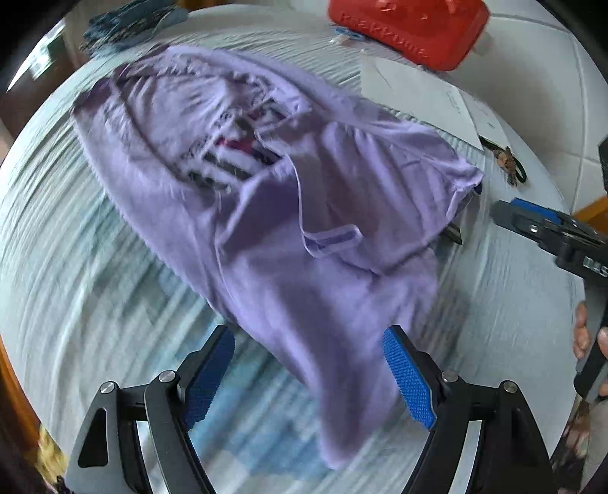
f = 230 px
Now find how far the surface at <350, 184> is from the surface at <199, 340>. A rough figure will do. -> 166 millimeters
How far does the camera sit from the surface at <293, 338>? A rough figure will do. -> 135 millimeters
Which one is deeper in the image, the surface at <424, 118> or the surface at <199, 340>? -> The surface at <424, 118>
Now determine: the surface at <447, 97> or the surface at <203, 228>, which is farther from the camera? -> The surface at <447, 97>
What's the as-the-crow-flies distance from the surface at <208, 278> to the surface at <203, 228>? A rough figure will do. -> 34 millimeters
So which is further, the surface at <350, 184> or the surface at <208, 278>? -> The surface at <350, 184>
